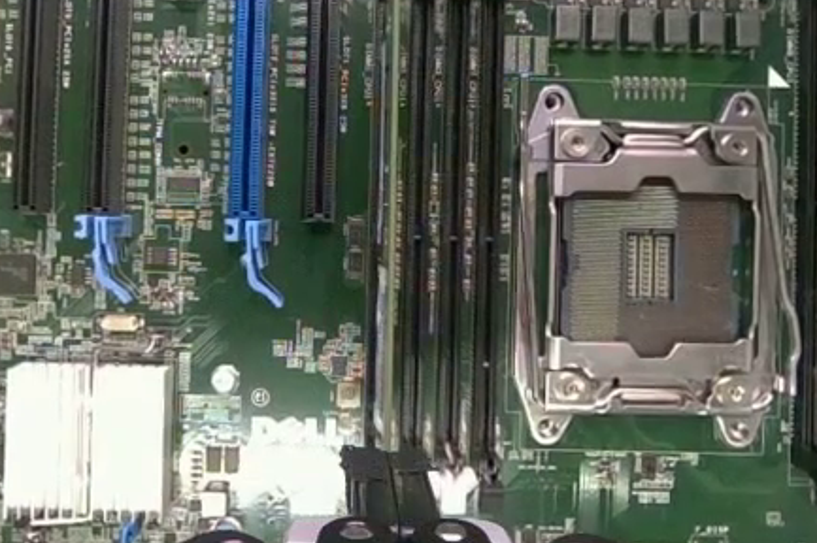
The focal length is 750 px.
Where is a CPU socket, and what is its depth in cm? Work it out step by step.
Location: (651, 281)
Edge pixels: (655, 413), (658, 120)
Size in the image = √((658 − 655)² + (413 − 120)²) = 293 px
Physical size ≈ 8.4 cm
Distance from the camera = focal length × physical size ÷ size in the image = 750 × 8.4 ÷ 293 = 21.5 cm
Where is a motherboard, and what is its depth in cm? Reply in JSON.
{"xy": [468, 100], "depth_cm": 21.6}
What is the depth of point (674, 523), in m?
0.214
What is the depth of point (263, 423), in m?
0.213
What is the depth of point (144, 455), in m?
0.204
